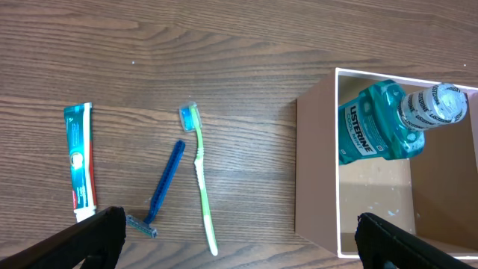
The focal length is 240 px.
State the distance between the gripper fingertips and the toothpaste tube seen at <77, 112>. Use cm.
Around 27.8 cm to the toothpaste tube seen at <77, 112>.
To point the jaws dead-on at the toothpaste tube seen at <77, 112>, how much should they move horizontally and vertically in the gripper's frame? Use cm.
The in-plane displacement from the gripper axis to the toothpaste tube seen at <77, 112> amounts to 19.3 cm left and 2.9 cm down.
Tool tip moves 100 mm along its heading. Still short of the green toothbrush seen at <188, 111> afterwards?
yes
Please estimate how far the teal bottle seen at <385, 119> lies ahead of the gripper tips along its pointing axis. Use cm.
12.8 cm along the approach axis.
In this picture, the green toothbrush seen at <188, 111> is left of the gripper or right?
It's left for the green toothbrush seen at <188, 111>.
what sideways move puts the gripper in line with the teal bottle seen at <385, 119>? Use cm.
Best guess: 13.0 cm right.
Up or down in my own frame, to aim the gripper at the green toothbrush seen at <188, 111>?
To aim directly at the green toothbrush seen at <188, 111>, the end effector must shift, in its own frame, down.
